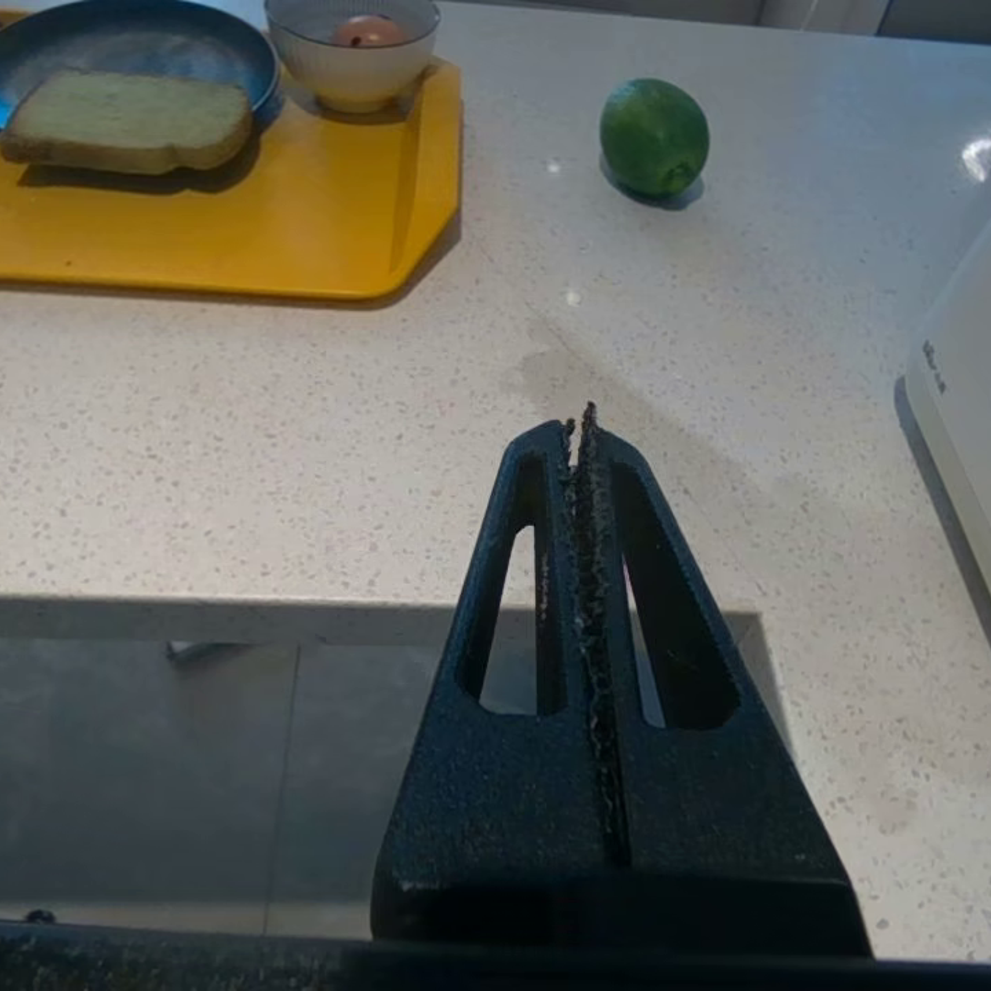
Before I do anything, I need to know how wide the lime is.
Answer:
~6.8 cm.
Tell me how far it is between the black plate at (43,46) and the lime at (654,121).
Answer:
~42.3 cm.
